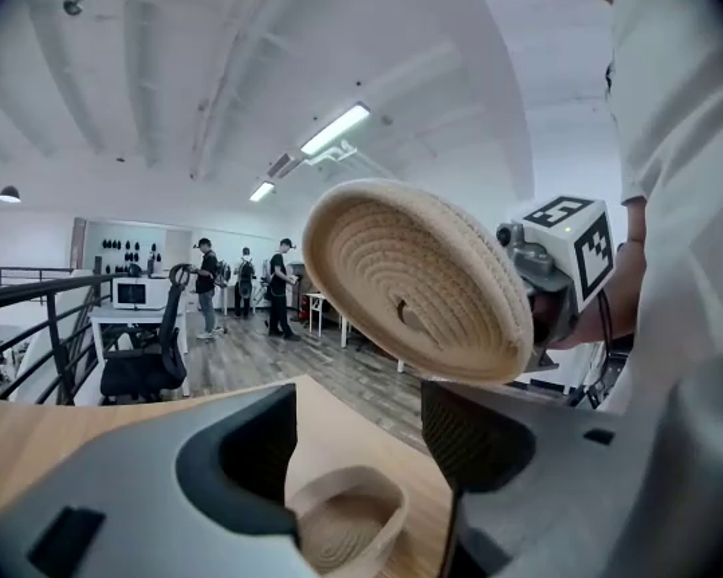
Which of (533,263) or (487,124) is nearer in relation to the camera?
(533,263)

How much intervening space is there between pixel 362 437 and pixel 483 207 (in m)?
2.79

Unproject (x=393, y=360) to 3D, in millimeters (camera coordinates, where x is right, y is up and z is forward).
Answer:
(455, -1002, 2749)

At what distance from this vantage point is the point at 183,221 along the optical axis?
3.87 metres

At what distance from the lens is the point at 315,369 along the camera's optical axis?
2.33 m

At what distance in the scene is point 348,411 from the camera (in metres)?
0.52

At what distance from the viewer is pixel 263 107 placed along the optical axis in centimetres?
209.2

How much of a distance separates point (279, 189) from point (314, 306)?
9.489 ft

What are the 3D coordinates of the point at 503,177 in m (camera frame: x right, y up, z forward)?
(1.790, 1.389, 2.052)

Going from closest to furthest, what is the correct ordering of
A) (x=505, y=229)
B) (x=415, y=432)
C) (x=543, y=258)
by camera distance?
(x=543, y=258) < (x=505, y=229) < (x=415, y=432)

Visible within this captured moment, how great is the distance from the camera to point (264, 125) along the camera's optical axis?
8.026 ft

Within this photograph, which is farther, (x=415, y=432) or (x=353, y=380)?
(x=353, y=380)

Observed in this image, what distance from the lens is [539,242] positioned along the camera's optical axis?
138 mm

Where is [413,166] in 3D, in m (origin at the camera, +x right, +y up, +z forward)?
(0.861, 1.991, 2.958)

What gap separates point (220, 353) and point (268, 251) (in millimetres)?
3493

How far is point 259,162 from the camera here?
3455mm

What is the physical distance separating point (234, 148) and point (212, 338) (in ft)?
11.36

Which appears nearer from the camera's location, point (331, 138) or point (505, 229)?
point (505, 229)

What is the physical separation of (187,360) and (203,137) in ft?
11.41

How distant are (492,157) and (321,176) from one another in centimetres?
298.1

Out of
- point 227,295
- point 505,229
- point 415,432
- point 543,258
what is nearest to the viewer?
point 543,258

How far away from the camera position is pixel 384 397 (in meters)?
1.84

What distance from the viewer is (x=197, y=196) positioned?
393.3 centimetres
